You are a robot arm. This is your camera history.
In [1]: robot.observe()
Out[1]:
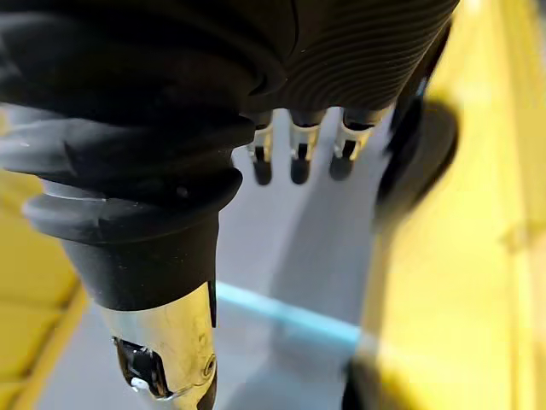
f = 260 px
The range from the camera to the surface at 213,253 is 3.0in.
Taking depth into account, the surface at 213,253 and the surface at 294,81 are 2.2in apart.
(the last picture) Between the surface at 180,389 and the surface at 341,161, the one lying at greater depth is the surface at 341,161.
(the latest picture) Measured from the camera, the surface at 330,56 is 2.6in away.
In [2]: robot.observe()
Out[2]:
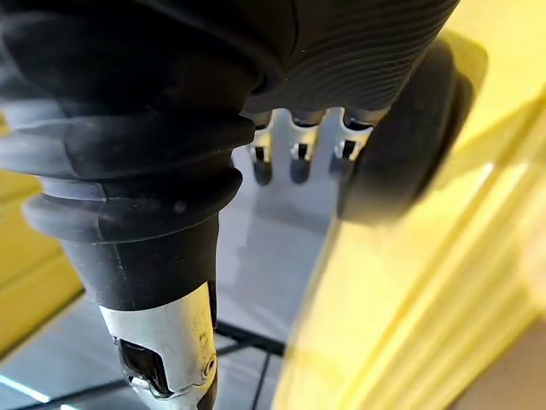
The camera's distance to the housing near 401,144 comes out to 6.9in.
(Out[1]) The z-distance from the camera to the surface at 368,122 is 4.7in.
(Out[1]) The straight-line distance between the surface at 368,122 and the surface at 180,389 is 5.3in.
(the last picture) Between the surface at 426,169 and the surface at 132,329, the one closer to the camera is the surface at 132,329.
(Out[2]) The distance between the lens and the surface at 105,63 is 1.6in.
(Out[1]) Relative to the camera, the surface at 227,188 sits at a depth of 2.6in.
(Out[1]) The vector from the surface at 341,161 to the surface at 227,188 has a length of 4.4in.
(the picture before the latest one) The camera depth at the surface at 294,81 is 2.9in.
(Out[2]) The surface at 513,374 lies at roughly 6.8in from the camera.
